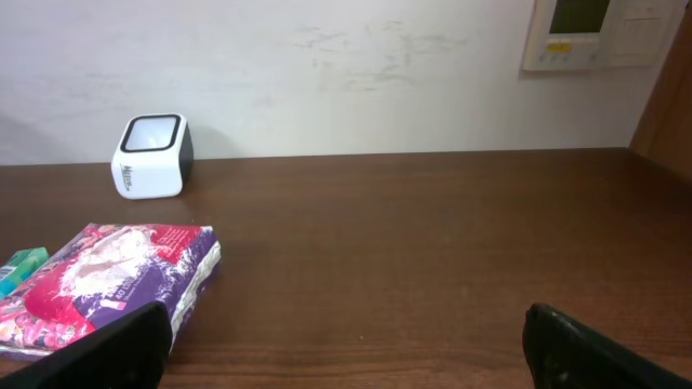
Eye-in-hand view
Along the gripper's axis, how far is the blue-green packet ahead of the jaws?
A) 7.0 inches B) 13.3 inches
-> A
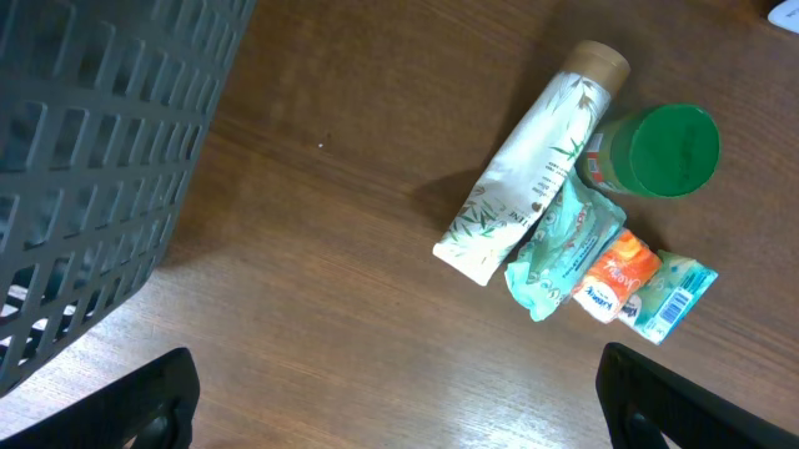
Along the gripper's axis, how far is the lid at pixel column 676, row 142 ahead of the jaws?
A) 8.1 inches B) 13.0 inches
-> A
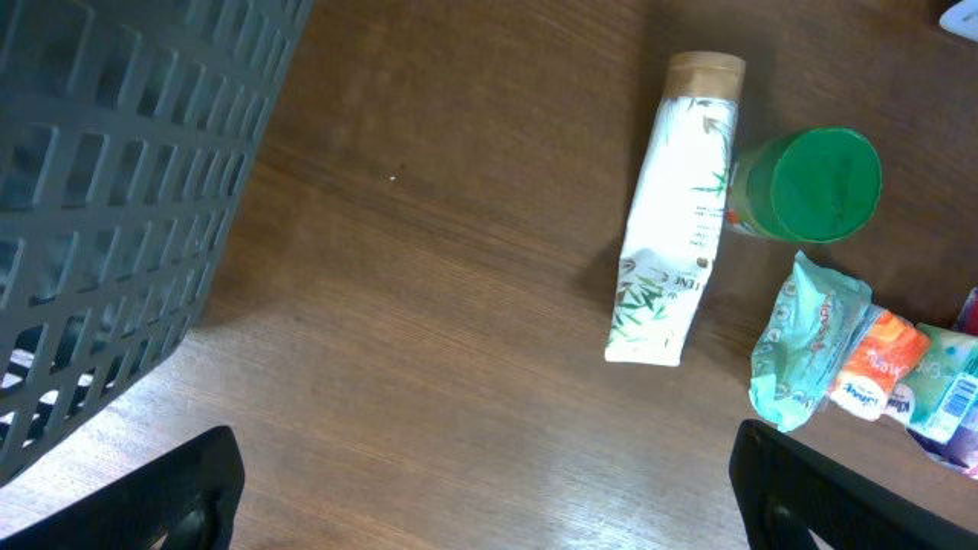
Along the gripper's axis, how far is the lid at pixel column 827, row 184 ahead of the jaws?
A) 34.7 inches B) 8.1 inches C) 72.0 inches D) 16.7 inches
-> B
